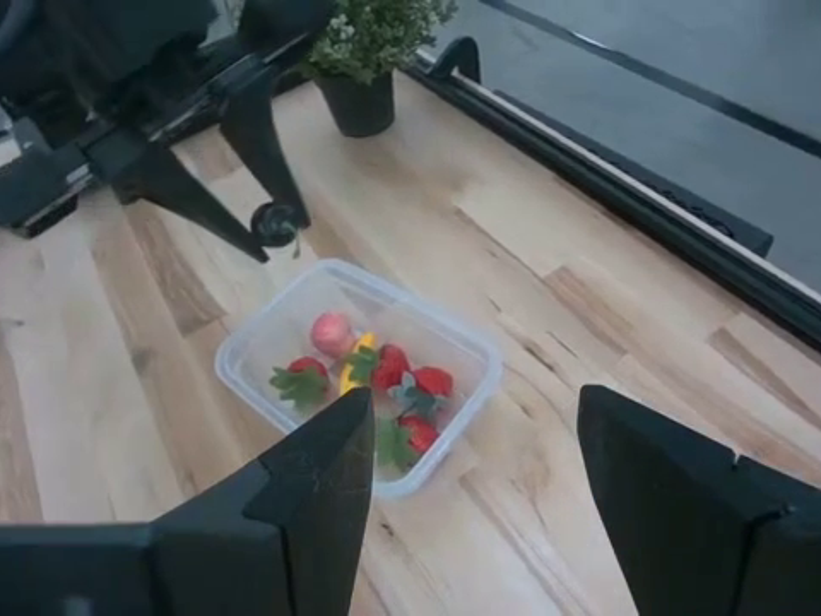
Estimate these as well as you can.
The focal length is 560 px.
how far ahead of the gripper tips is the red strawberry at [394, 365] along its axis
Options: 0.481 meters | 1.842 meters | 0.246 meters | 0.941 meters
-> 0.246 meters
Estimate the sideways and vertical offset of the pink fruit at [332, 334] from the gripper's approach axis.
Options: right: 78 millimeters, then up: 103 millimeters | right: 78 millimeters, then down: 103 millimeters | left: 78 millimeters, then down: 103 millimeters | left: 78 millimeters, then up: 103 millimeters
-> left: 78 millimeters, then down: 103 millimeters
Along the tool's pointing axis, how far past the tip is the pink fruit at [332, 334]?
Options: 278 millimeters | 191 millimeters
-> 278 millimeters
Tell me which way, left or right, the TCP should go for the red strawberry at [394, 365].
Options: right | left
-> left
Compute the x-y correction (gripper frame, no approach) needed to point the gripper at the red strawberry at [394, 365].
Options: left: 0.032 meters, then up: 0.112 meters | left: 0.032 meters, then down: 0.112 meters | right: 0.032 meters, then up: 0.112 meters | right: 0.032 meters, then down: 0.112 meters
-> left: 0.032 meters, then down: 0.112 meters
